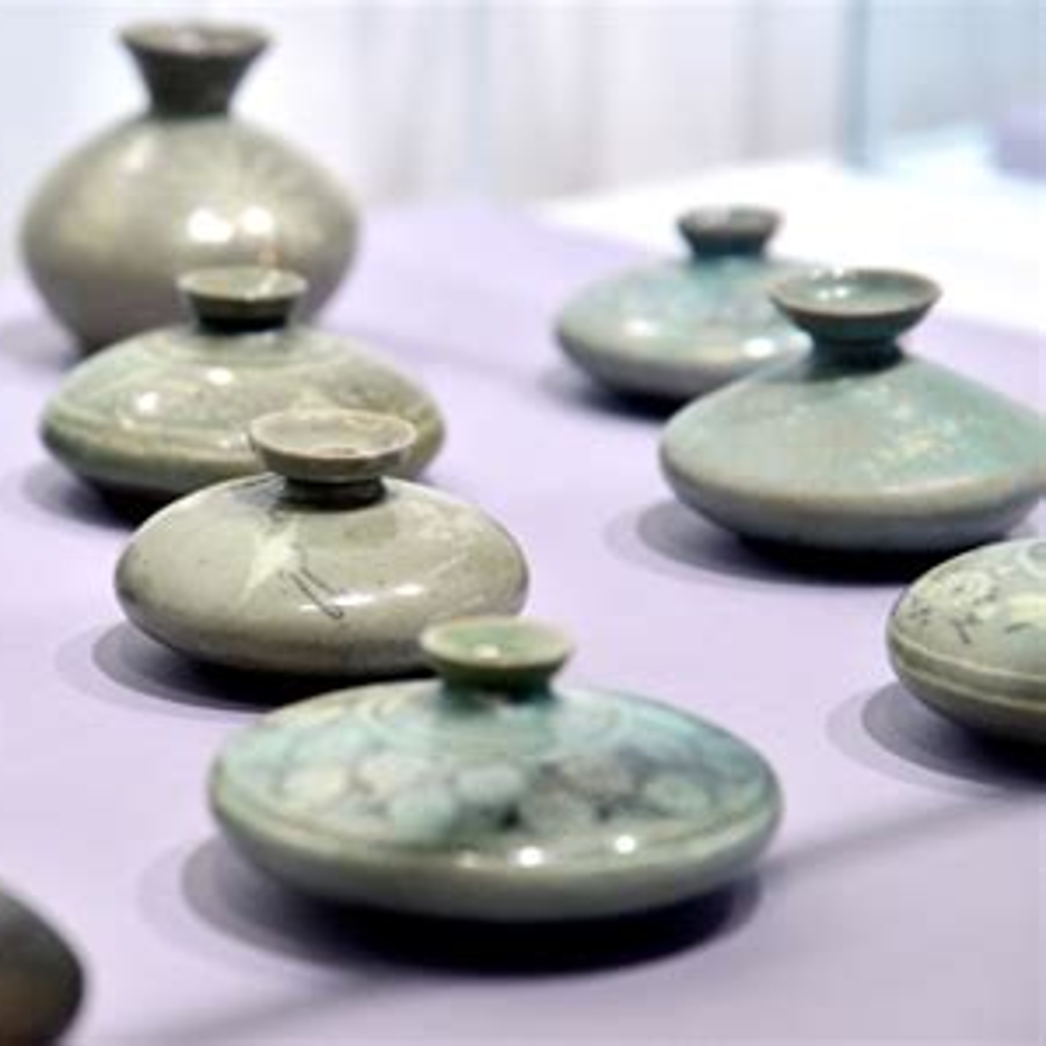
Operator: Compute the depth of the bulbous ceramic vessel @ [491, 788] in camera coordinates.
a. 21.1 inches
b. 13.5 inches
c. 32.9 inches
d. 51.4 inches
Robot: c
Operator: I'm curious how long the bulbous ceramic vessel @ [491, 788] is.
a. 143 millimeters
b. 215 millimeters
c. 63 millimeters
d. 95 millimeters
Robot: d
